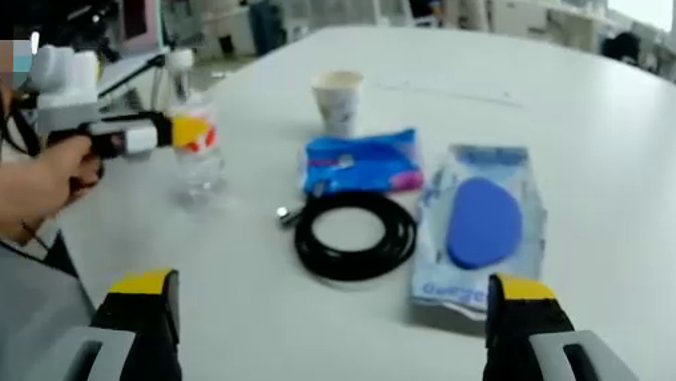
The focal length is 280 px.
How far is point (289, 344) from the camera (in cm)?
17.7
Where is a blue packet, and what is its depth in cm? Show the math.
Location: (377, 164)
Edge pixels: (305, 169), (416, 159)
Span in pixels = √((416 - 305)² + (169 - 159)²) = 111 px
Actual span ≈ 12.7 cm
Distance = focal length × actual span / span in pixels = 280 × 12.7 / 111 = 32.0 cm
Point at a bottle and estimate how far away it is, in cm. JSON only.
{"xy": [200, 161], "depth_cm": 29.5}
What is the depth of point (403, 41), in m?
0.80
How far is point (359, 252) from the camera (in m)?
0.23
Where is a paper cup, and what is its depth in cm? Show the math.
Location: (338, 107)
Edge pixels: (317, 103), (358, 103)
Span in pixels = 358 - 317 = 41 px
Actual span ≈ 5.5 cm
Distance = focal length × actual span / span in pixels = 280 × 5.5 / 41 = 37.6 cm
